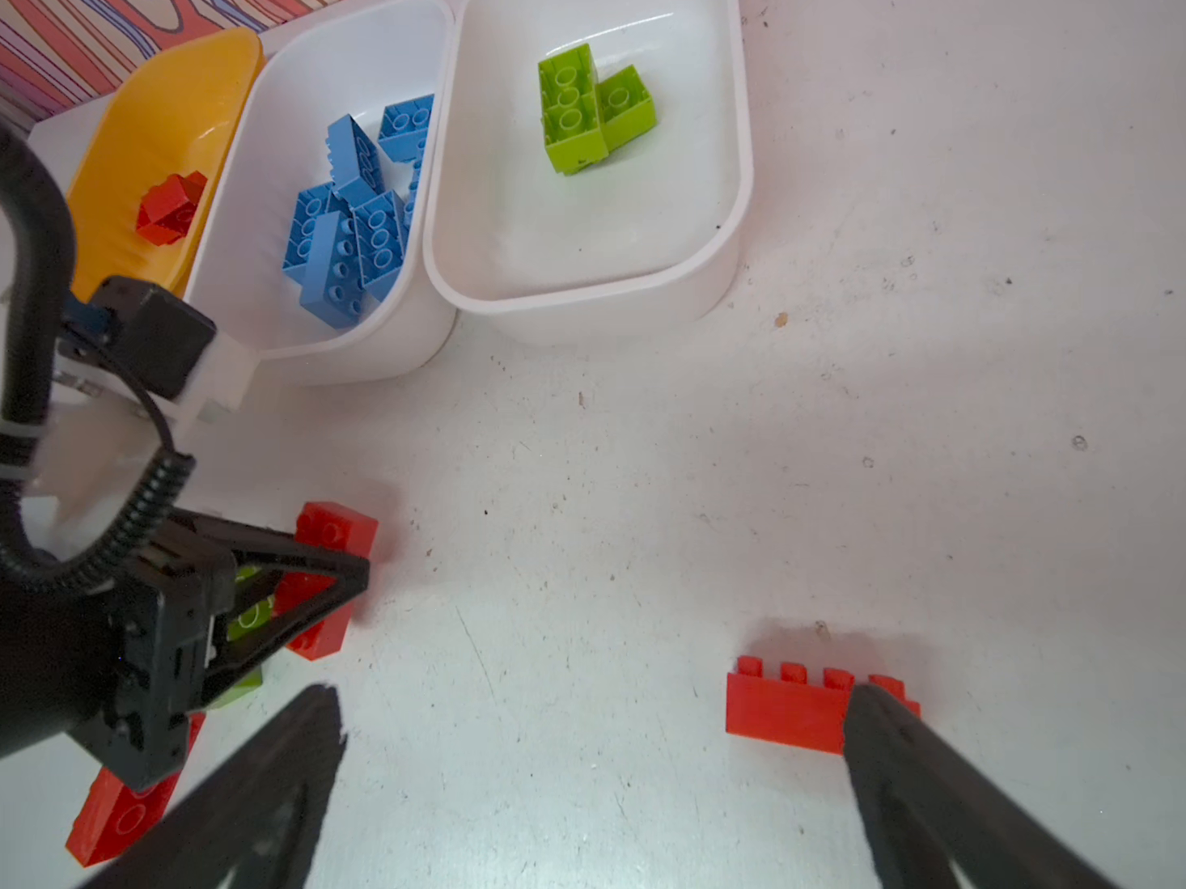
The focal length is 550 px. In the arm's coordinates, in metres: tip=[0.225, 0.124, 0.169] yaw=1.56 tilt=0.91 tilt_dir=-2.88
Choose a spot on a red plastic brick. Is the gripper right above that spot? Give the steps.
Red plastic brick: pixel (333, 526)
Where the gripper would land: (704, 673)
Gap right in the image ≈ -0.163 m
Gap up in the image ≈ 0.061 m
Image right, in the arm's axes = (cos(yaw), sin(yaw)) = (cos(1.56), sin(1.56)) = (0.011, 1.000)
Image up, in the arm's axes = (-sin(yaw), cos(yaw)) = (-1.000, 0.011)
Move = gap right × image right + gap up × image up = -0.163 × (0.011, 1.000) + 0.061 × (-1.000, 0.011) = (-0.063, -0.162) m
New position = tip + move = (0.225, 0.124) + (-0.063, -0.162) = (0.162, -0.038) m
Distance to move = √((-0.063)² + (-0.162)²) = 0.174 m
Lined up (within 0.02 m)? 0.174 ≥ 0.02, so no
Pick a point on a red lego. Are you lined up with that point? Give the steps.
Red lego: pixel (786, 712)
Where the gripper would land: (704, 673)
Gap right in the image ≈ 0.032 m
Gap up in the image ≈ -0.011 m
Image right, in the arm's axes = (cos(yaw), sin(yaw)) = (cos(1.56), sin(1.56)) = (0.011, 1.000)
Image up, in the arm's axes = (-sin(yaw), cos(yaw)) = (-1.000, 0.011)
Move = gap right × image right + gap up × image up = 0.032 × (0.011, 1.000) + (-0.011) × (-1.000, 0.011) = (0.011, 0.032) m
New position = tip + move = (0.225, 0.124) + (0.011, 0.032) = (0.236, 0.156) m
Distance to move = √(0.011² + 0.032²) = 0.034 m
Lined up (within 0.02 m)? 0.034 ≥ 0.02, so no
